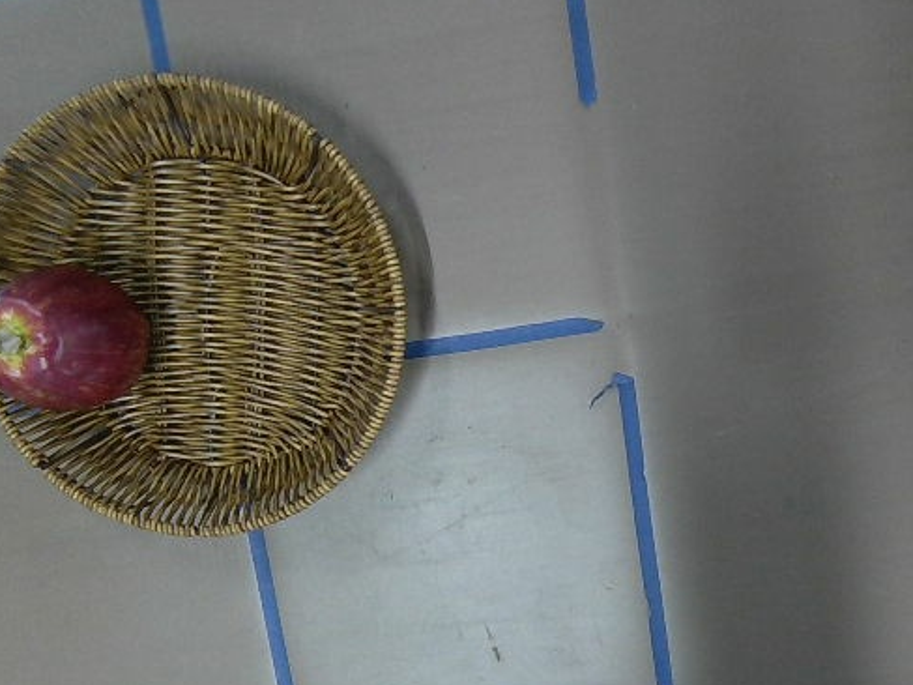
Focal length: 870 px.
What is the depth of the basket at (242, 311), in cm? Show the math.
Actual size ≈ 25.0 cm
Opposite edges: (129, 78), (242, 530)
Size in pixels = √((242 − 129)² + (530 − 78)²) = 466 px
Distance = focal length × actual size / size in pixels = 870 × 25.0 / 466 = 46.7 cm
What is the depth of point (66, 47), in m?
0.490
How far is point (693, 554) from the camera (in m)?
0.513
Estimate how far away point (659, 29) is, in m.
0.474
